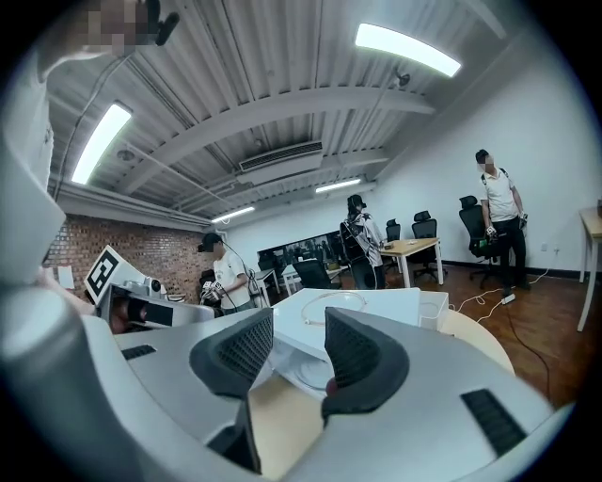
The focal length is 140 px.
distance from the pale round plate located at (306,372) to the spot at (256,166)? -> Approximately 260 cm.
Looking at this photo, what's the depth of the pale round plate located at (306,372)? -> I'd say 37 cm.
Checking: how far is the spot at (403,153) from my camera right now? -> 236 cm.
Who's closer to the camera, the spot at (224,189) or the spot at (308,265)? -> The spot at (308,265) sits closer.
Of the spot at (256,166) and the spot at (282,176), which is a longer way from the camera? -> The spot at (282,176) is the more distant one.
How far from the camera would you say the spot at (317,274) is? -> Estimated at 200 cm.
